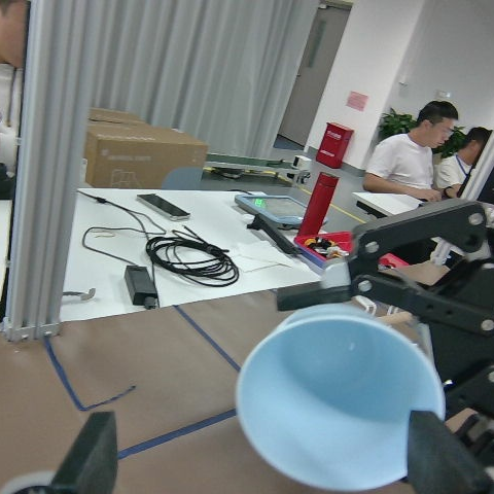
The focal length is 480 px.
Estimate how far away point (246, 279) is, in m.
1.15
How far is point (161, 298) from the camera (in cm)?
96.3
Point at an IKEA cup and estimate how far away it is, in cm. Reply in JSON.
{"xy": [331, 385], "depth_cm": 24.3}
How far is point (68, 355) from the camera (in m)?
0.64
